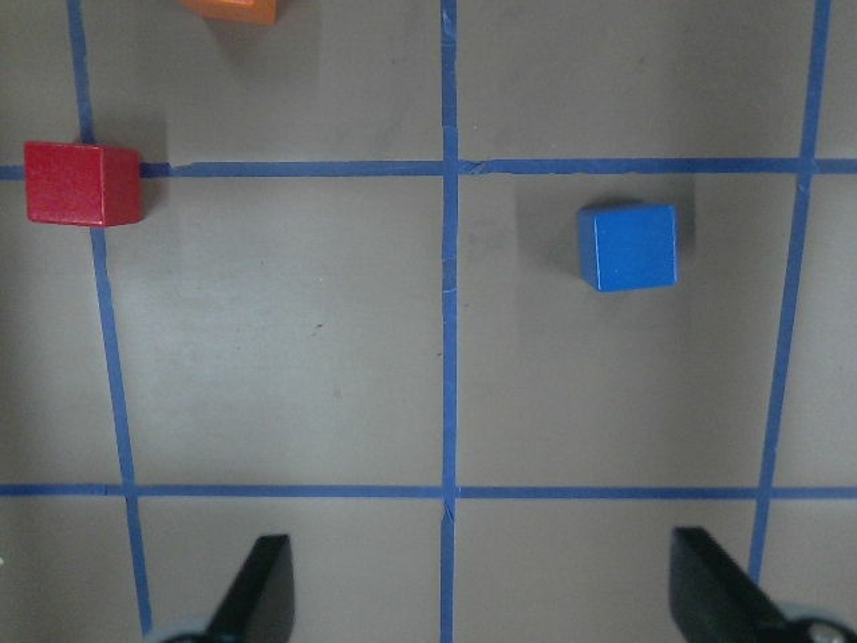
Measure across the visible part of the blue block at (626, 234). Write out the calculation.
Physical size ≈ 5.1 cm
Edge pixels: (625, 204), (630, 288)
Size in pixels = √((630 - 625)² + (288 - 204)²) = 84 px
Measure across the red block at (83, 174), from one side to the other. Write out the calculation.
Physical size ≈ 4.8 cm
Edge pixels: (83, 145), (83, 225)
Size in pixels = 225 - 145 = 80 px
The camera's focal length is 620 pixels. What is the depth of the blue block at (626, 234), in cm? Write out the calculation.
Depth = focal length × physical size / size in pixels = 620 × 5.1 / 84 = 37.6 cm
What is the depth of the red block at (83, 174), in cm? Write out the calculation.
Depth = focal length × physical size / size in pixels = 620 × 4.8 / 80 = 37.2 cm
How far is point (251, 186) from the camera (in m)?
0.422
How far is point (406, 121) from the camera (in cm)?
40.9
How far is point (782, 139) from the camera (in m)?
0.407
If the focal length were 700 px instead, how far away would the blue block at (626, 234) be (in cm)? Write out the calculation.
Depth = focal length × physical size / size in pixels = 700 × 5.1 / 84 = 42.5 cm
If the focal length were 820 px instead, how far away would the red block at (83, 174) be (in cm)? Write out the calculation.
Depth = focal length × physical size / size in pixels = 820 × 4.8 / 80 = 49.2 cm
